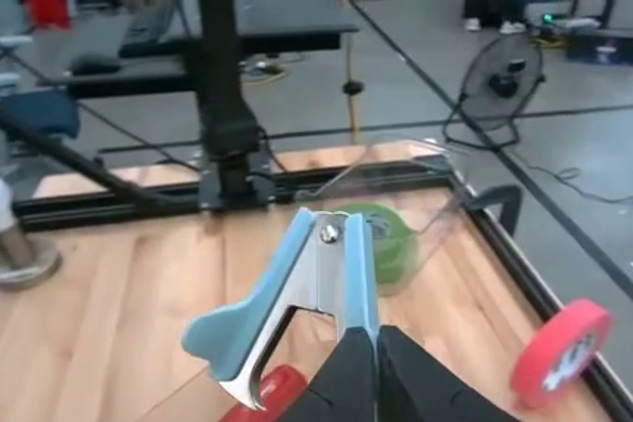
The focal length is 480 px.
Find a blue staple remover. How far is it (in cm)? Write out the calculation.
Pixel: (287, 299)
Endpoints: (226, 389), (371, 238)
Size in the image = √((371 - 226)² + (389 - 238)²) = 209 px
Physical size ≈ 5.6 cm
Distance = focal length · physical size / size in the image = 480 · 5.6 / 209 = 12.9 cm
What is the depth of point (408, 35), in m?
4.607
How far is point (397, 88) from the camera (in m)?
3.578
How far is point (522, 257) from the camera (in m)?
0.671
